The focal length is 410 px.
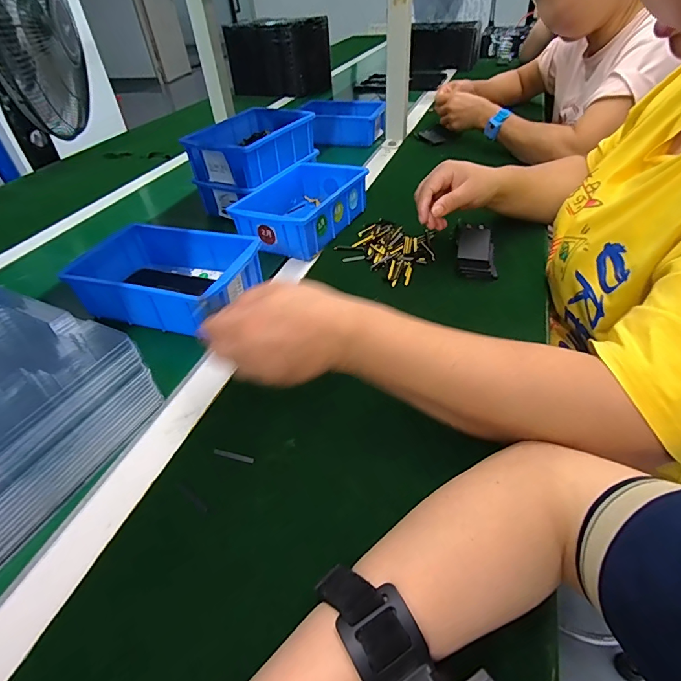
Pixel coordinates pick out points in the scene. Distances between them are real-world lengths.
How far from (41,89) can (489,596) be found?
4.152 ft

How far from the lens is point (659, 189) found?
0.36 m

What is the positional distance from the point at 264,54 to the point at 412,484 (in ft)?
4.74

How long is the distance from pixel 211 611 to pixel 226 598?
11 mm

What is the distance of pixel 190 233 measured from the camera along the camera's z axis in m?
0.52

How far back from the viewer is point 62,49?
0.92 metres

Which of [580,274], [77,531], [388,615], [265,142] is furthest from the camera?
[265,142]

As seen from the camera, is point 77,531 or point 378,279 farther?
point 378,279

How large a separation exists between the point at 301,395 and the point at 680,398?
0.28 m

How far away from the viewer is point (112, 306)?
0.47m

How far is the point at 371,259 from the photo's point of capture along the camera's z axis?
0.56 m

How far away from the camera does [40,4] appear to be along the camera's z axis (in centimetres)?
87.4

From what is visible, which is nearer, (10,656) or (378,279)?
(10,656)

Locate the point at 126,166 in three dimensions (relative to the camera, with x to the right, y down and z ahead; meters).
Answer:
(-0.478, -0.388, 0.926)

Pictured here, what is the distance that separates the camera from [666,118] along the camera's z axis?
0.43m

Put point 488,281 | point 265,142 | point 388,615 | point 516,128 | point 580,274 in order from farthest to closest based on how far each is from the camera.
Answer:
point 516,128, point 265,142, point 488,281, point 580,274, point 388,615

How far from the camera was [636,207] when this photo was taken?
0.37 metres

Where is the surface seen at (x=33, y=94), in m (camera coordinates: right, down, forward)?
(-0.697, -0.559, 0.942)

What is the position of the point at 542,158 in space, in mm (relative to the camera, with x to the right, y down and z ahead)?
(372, -336, 764)

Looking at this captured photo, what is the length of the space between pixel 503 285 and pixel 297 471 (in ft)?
1.11

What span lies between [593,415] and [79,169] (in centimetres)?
108.1

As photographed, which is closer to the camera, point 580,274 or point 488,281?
point 580,274

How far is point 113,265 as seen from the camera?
20.73 inches
